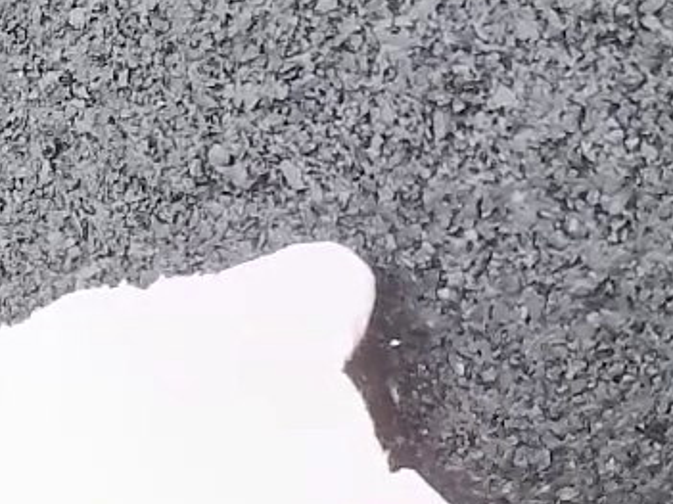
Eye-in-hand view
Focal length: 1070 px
**Question:** camera to the spot at x=399, y=349 distance pls
Round it.
**Answer:** About 0.11 m.

**Question:** So how far away from us is the spot at x=211, y=22 in this picture? Round it.
**Answer:** About 0.12 m.

**Question:** The spot at x=535, y=33 to the spot at x=461, y=190, how far? Round it.
**Answer:** About 0.02 m.

